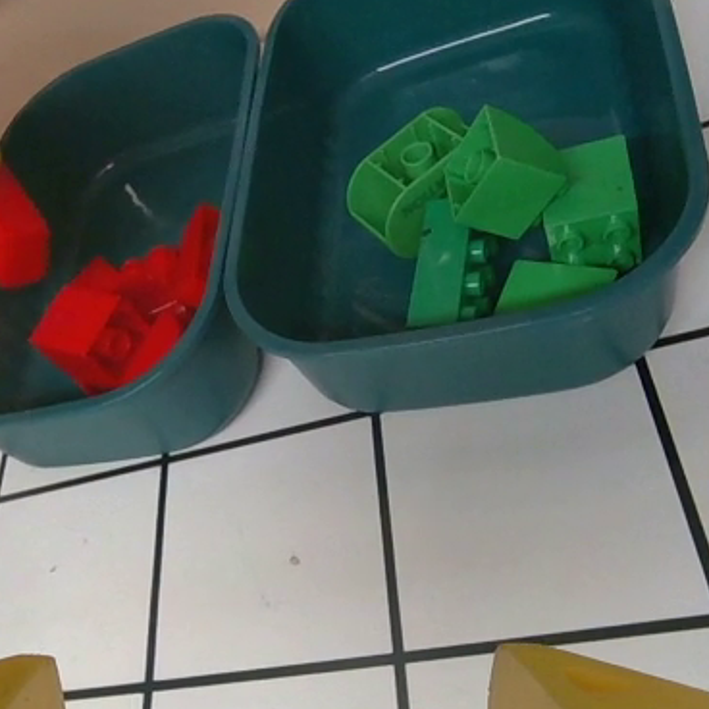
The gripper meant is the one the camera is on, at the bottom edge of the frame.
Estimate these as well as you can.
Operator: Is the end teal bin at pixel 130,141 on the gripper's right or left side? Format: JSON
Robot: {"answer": "left"}
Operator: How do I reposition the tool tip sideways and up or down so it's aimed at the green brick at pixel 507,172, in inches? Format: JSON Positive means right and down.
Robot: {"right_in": 3.4, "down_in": -1.1}
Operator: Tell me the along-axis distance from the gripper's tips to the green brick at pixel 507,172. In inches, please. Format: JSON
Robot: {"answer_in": 8.3}
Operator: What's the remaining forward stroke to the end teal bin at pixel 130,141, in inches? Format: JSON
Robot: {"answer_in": 16.6}
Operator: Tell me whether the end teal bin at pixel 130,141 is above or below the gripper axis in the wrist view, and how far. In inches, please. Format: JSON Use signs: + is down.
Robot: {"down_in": -0.5}
